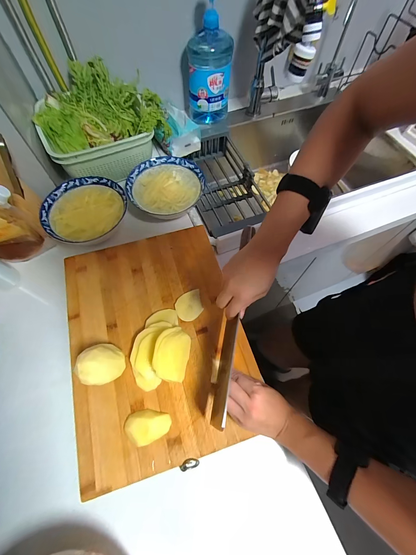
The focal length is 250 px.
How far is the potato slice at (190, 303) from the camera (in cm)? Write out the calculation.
Edge pixels: (186, 292), (192, 321)
True size ≈ 5.7 cm
Size in the image = √((192 - 186)² + (321 - 292)²) = 30 px
Depth = focal length × true size / size in the image = 250 × 5.7 / 30 = 47.5 cm
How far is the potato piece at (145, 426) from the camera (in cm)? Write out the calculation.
Edge pixels: (123, 425), (171, 425)
True size ≈ 7.3 cm
Size in the image = 171 - 123 = 48 px
Depth = focal length × true size / size in the image = 250 × 7.3 / 48 = 38.0 cm
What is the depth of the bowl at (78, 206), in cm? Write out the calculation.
Edge pixels: (39, 209), (127, 209)
True size ≈ 19.2 cm
Size in the image = 127 - 39 = 88 px
Depth = focal length × true size / size in the image = 250 × 19.2 / 88 = 54.5 cm
